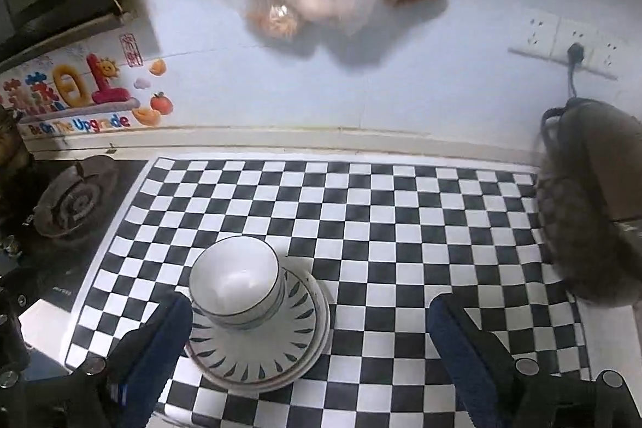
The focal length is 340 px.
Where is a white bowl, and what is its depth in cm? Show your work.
Location: (236, 278)
Opposite edges: (205, 315), (271, 248)
Apparent size = sqrt((271 - 205)^2 + (315 - 248)^2) = 94 px
Physical size: about 10.4 cm
Distance = focal length * physical size / apparent size = 340 * 10.4 / 94 = 37.6 cm
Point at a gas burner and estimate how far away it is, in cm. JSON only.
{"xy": [72, 199], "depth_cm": 61.7}
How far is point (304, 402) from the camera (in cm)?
36.6
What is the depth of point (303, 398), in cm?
36.8
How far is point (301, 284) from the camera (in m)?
0.436
